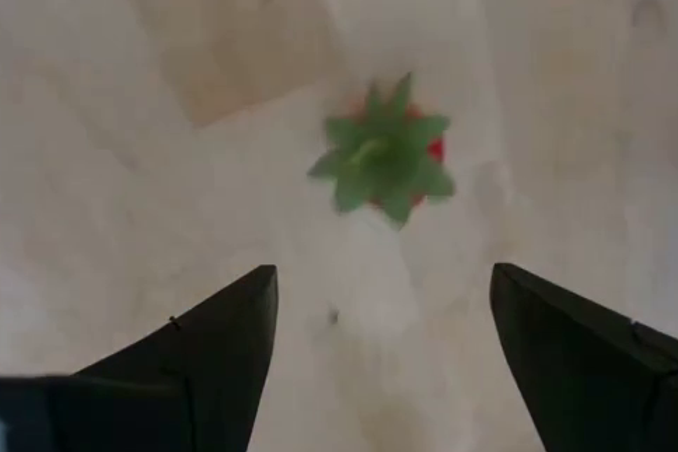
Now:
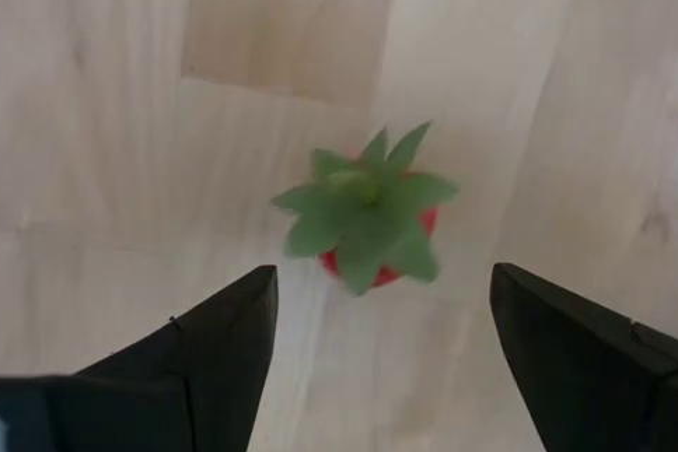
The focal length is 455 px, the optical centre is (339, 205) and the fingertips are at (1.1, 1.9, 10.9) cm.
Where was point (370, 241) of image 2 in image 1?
[395, 182]
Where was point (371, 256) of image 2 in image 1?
[401, 190]
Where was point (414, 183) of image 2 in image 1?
[416, 126]
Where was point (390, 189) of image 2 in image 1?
[398, 136]
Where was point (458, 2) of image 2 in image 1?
out of view
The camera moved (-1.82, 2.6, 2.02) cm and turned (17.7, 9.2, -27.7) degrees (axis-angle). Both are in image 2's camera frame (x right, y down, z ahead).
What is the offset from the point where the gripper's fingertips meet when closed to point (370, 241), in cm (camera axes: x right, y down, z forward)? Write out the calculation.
Same point in image 1: (395, 182)
Lens distortion: small
Corrected for the turn = (395, 182) rotated by (-17.7, -9.2, 27.7) degrees = (295, 332)
Parallax in y = 332 - 241 = 91 px
Pixels from centre = 332 - 205 = 127 px
Depth = (focal length * move down - pixels from centre * move ahead) / parallax = (455 * 2.6 - 127 * 2.02) / 91 = (1183 - 256.54) / 91 = 926.46 / 91 = 10.2 cm
Right of the camera = (x - centre x) * depth / focal length = (370 - 339) * 10.2 / 455 = 0.7 cm
Down from the camera = (y - centre y) * depth / focal length = (241 - 205) * 10.2 / 455 = 0.8 cm
From the fingertips = (right, down, depth) - fingertips = (0.7, 0.8, 10.2) - (1.1, 1.9, 10.9) = (-0.4, -1.1, -0.7) cm
Between the fingers? maybe
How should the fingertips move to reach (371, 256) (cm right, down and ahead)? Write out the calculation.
Same point in image 1: (401, 190)
Lens distortion: small
Corrected for the turn = (401, 190) rotated by (-17.7, -9.2, 27.7) degrees = (296, 342)
Parallax in y = 342 - 256 = 86 px
Pixels from centre = 342 - 205 = 137 px
Depth = (focal length * move down - pixels from centre * move ahead) / parallax = (455 * 2.6 - 137 * 2.02) / 86 = (1183 - 276.74) / 86 = 906.26 / 86 = 10.5 cm
Right of the camera = (x - centre x) * depth / focal length = (371 - 339) * 10.5 / 455 = 0.7 cm
Down from the camera = (y - centre y) * depth / focal length = (256 - 205) * 10.5 / 455 = 1.2 cm
From the fingertips = (right, down, depth) - fingertips = (0.7, 1.2, 10.5) - (1.1, 1.9, 10.9) = (-0.4, -0.7, -0.4) cm
Between the fingers? yes
